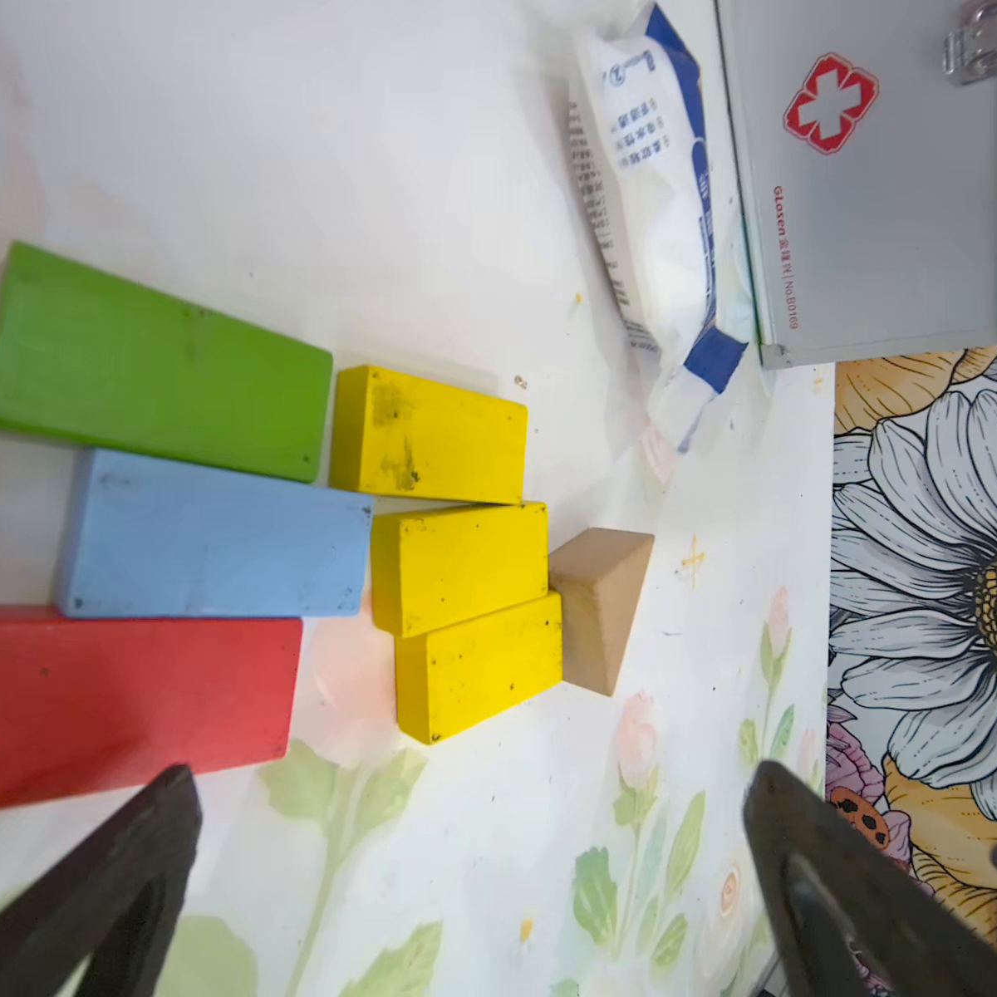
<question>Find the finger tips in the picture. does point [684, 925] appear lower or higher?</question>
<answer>lower</answer>
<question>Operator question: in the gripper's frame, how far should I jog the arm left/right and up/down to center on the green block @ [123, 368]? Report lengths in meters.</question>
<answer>0.067 meters left; 0.058 meters up</answer>
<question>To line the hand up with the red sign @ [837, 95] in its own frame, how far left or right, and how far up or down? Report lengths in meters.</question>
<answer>0.177 meters right; 0.123 meters up</answer>
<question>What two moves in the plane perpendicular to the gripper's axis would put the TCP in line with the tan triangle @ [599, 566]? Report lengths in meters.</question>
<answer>0.042 meters right; 0.024 meters down</answer>
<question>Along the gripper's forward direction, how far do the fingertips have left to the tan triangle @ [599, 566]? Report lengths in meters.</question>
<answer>0.100 meters</answer>
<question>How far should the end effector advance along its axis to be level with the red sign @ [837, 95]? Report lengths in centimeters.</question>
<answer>26.3 centimeters</answer>
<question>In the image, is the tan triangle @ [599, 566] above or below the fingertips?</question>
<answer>above</answer>
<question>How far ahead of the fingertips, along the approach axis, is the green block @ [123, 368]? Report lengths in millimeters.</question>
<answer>42 millimeters</answer>
